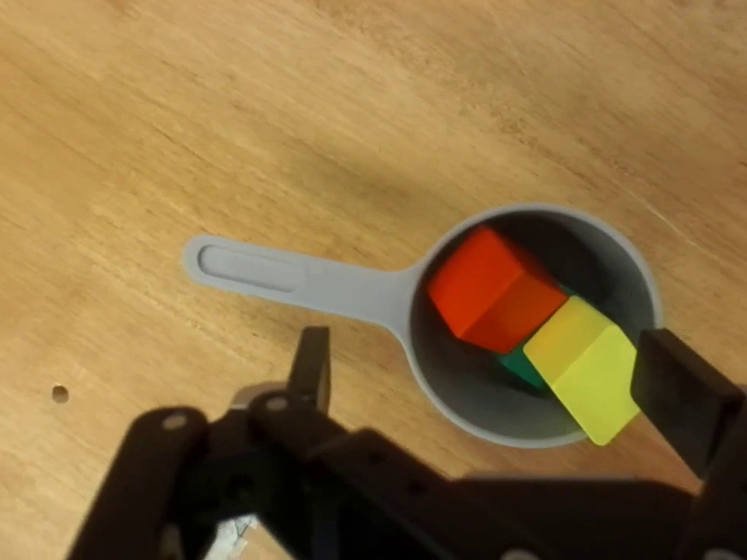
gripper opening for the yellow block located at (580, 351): 0.029 m
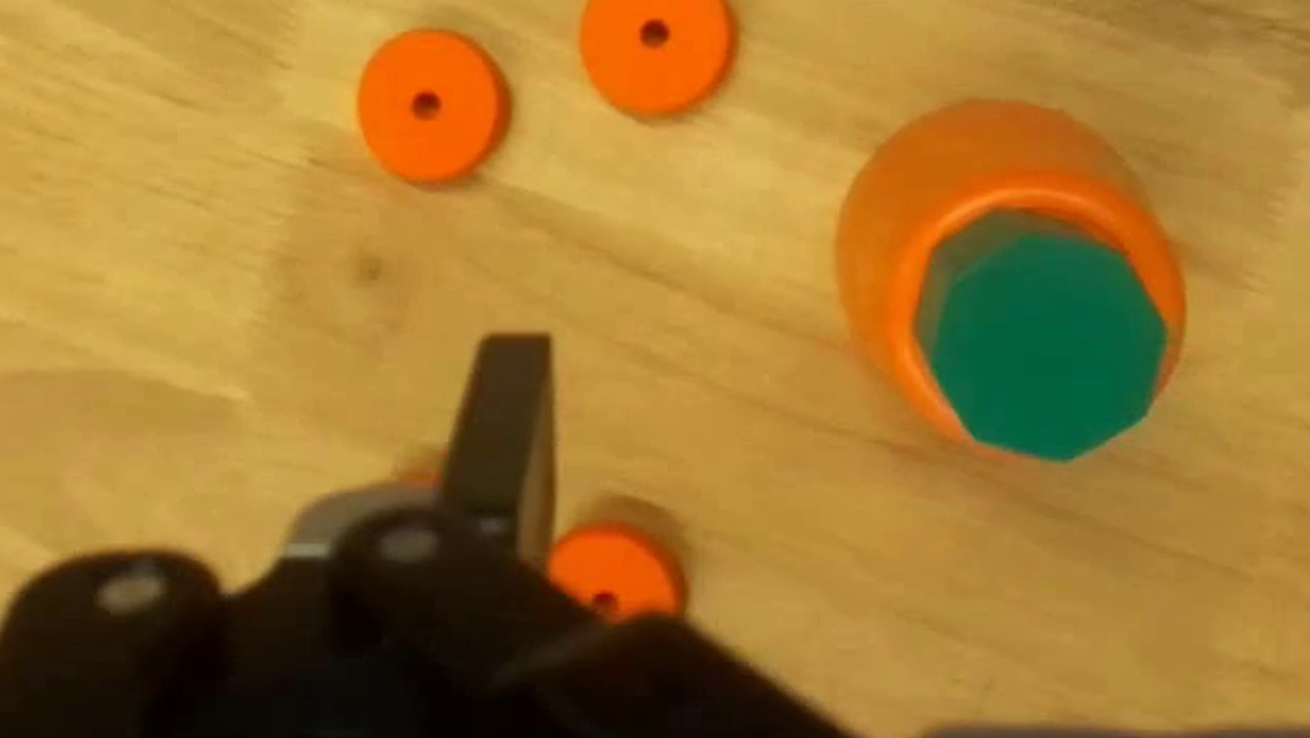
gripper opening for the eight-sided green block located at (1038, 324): 0.039 m
